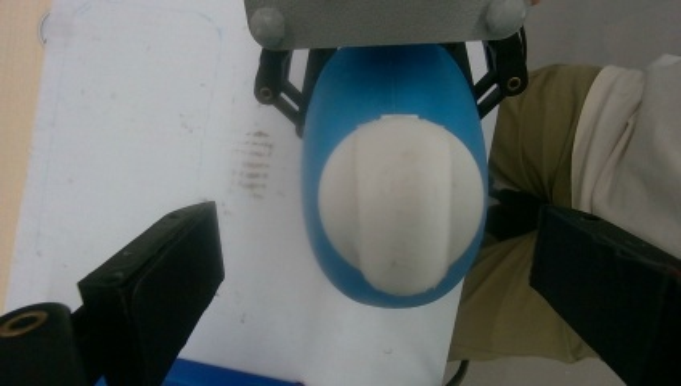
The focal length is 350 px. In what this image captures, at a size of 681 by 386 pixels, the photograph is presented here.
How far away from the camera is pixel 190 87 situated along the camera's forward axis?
1.244ft

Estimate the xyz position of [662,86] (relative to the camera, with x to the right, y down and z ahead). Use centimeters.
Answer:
(35.5, -11.9, 38.3)

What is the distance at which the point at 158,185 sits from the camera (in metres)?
0.385

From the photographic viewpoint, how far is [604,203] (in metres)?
0.399

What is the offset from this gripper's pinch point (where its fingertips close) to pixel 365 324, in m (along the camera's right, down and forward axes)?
(0.016, 0.131, 0.256)

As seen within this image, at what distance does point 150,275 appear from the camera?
78 millimetres

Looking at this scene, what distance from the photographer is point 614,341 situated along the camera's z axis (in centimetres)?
8.1

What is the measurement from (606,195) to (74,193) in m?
0.611

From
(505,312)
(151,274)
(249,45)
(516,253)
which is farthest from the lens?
(516,253)

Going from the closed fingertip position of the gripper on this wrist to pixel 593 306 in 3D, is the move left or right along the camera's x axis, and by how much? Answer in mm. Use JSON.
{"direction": "right", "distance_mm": 54}

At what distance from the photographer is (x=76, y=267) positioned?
0.395 metres

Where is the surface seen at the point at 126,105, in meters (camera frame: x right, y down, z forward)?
(-0.239, -0.098, 0.386)

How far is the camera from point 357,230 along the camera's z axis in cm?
6.0

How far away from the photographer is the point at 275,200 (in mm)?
374

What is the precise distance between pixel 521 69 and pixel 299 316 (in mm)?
331

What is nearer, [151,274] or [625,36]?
[151,274]

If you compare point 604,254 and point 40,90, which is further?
point 40,90

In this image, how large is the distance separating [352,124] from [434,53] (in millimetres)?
33

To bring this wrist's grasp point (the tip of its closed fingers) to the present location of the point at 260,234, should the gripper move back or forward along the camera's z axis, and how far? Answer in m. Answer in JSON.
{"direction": "forward", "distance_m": 0.263}

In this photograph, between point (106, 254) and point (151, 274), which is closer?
point (151, 274)

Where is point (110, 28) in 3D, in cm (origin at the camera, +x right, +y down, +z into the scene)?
(-25.7, -18.4, 38.5)

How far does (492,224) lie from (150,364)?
1.968 ft

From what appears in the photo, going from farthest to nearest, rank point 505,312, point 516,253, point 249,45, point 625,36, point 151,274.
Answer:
1. point 625,36
2. point 516,253
3. point 505,312
4. point 249,45
5. point 151,274

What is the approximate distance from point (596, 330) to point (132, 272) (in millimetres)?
111

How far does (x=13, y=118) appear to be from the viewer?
399 mm

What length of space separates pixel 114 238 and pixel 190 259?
36.4cm

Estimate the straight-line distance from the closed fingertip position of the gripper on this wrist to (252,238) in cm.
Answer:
28.7
